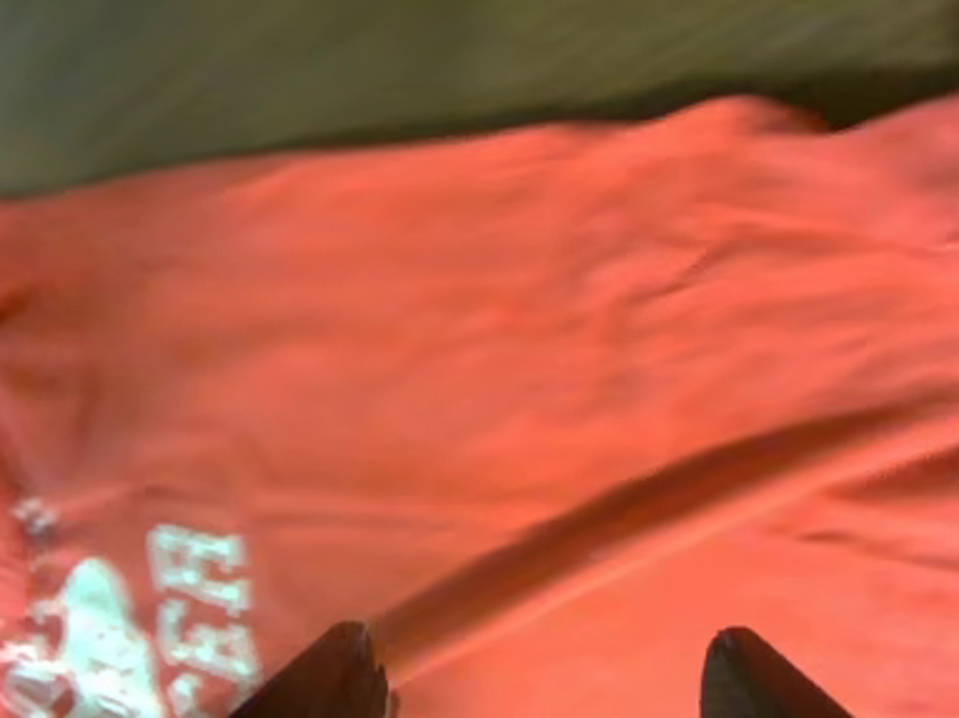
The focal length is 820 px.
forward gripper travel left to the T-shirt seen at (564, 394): 16 cm
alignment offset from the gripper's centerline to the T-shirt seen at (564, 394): 1 cm right, 5 cm down
